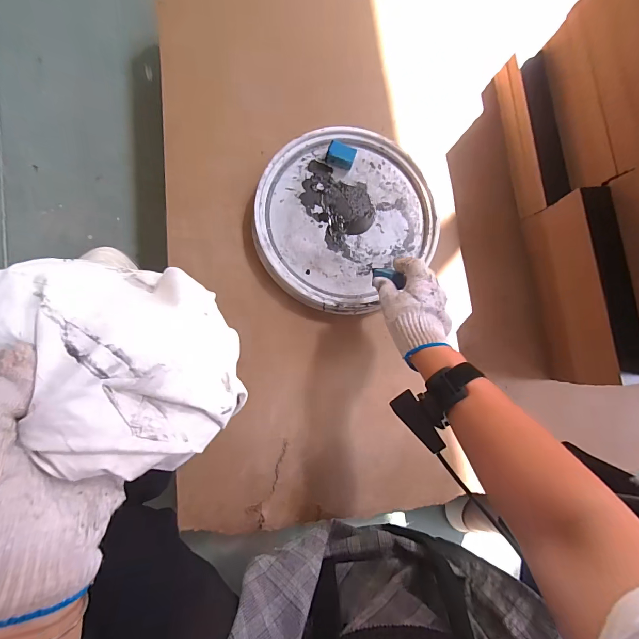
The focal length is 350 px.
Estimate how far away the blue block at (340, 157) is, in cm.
55.7
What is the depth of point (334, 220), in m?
0.540
